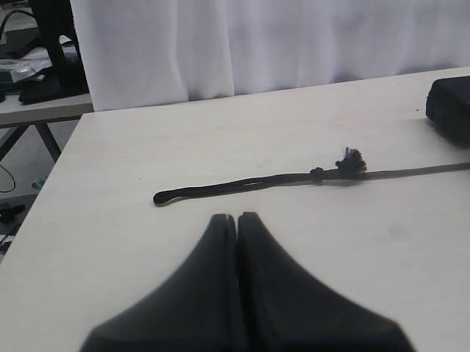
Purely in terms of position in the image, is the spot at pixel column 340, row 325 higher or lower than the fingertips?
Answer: Lower
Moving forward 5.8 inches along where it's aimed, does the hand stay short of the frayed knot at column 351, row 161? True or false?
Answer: True
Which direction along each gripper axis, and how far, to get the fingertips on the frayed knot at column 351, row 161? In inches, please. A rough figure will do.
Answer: Right by 6 inches; down by 4 inches; forward by 13 inches
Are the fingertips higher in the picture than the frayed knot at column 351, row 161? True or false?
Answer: False
